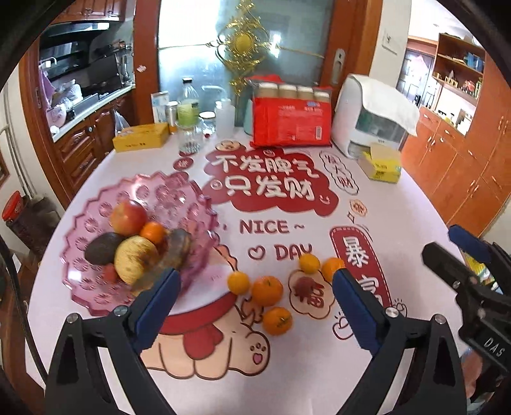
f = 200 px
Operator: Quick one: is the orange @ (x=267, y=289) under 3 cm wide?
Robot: No
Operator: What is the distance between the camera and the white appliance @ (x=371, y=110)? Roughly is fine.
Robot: That's 44 cm.
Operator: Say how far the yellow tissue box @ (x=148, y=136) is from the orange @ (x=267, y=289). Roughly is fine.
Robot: approx 55 cm
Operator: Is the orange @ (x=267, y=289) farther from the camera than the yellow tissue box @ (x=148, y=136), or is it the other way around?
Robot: The yellow tissue box lies farther out.
